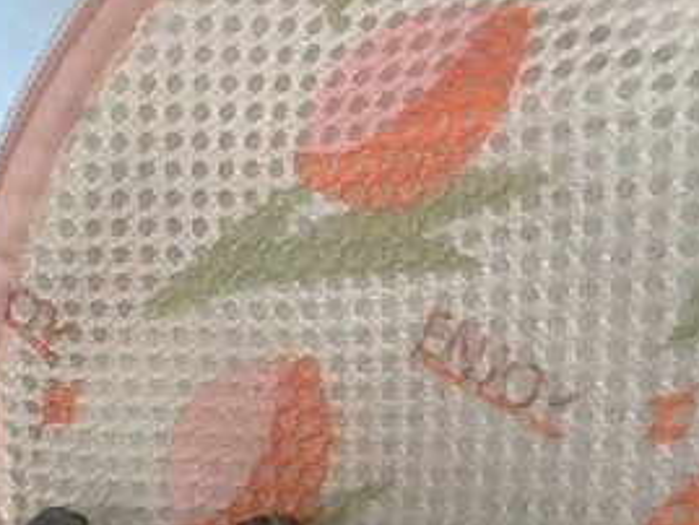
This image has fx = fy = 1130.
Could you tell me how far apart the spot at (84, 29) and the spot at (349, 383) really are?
approx. 57 millimetres
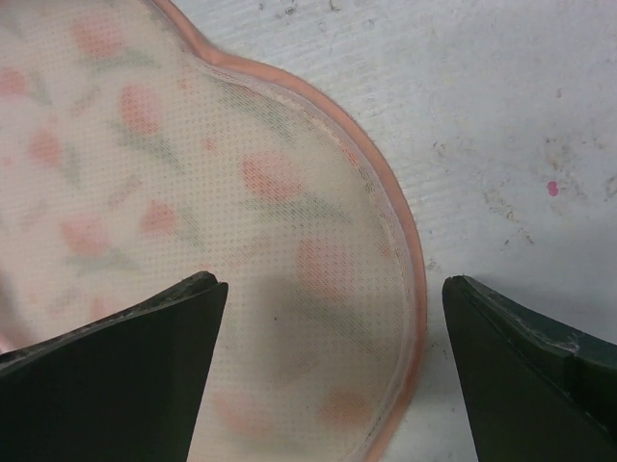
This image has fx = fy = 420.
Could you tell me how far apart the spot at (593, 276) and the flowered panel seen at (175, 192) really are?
approx. 177 millimetres
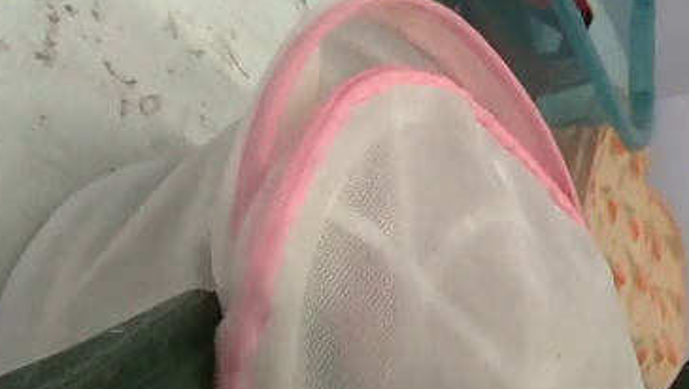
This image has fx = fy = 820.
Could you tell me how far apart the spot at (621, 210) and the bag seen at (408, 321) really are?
approx. 562 millimetres
